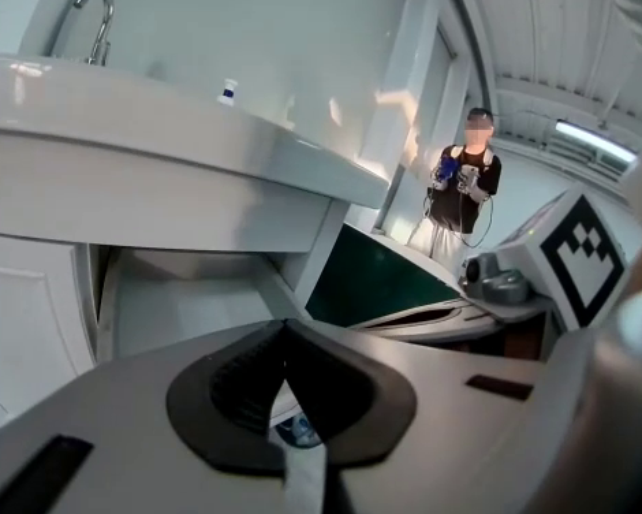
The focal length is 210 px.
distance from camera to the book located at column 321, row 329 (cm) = Can't see any book.
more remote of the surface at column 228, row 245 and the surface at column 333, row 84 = surface at column 333, row 84
